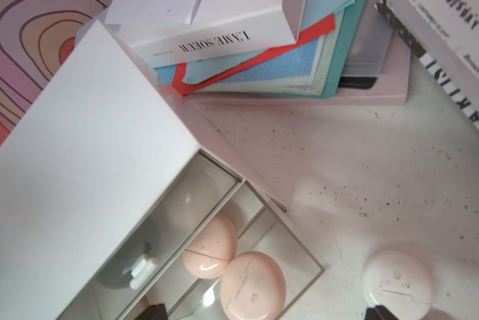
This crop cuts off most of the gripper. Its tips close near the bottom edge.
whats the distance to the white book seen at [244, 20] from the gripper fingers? 24.7 centimeters.
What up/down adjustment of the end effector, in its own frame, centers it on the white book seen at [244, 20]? Up: 12.9 centimeters.
